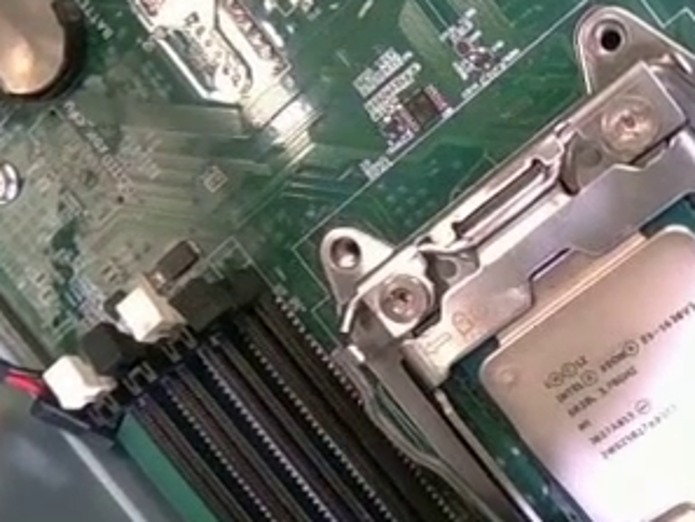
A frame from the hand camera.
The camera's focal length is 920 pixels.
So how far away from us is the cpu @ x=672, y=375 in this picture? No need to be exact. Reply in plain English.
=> Depth: 0.14 m.
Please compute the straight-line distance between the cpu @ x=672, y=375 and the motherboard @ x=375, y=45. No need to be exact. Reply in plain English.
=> Best guess: 0.07 m.
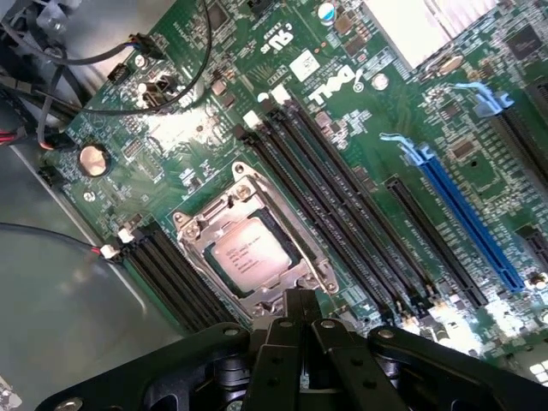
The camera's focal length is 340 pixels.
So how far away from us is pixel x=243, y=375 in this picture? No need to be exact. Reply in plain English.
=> Depth: 0.10 m.
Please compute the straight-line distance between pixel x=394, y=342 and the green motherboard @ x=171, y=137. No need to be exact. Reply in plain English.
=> Best guess: 0.18 m.
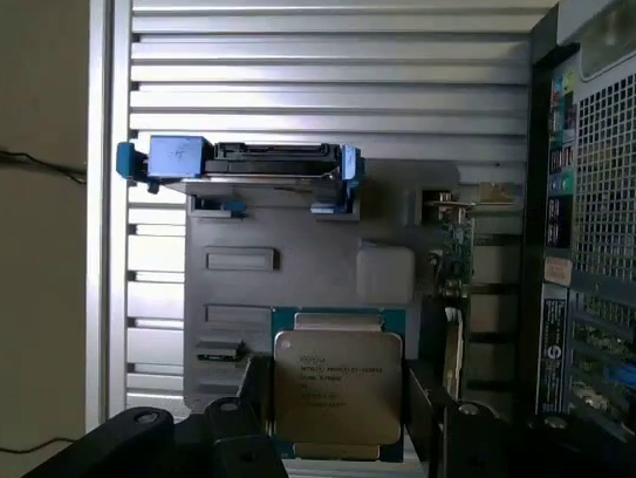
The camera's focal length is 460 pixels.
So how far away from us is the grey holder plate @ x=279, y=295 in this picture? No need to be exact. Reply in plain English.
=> Depth: 0.37 m.
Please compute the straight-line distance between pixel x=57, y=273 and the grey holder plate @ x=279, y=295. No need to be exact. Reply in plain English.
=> Best guess: 1.10 m.
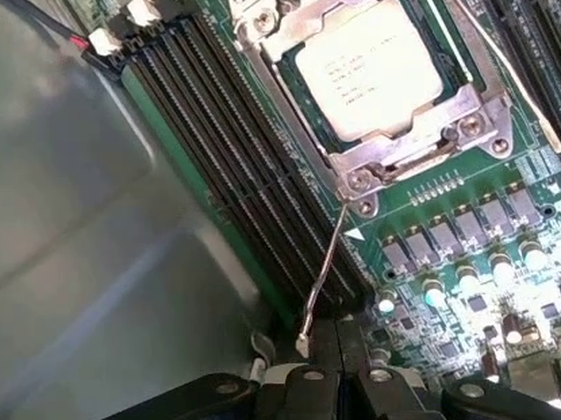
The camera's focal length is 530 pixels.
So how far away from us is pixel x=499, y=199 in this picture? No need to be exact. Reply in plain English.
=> Depth: 0.20 m.
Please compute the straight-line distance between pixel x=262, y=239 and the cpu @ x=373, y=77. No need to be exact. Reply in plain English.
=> Best guess: 0.09 m.
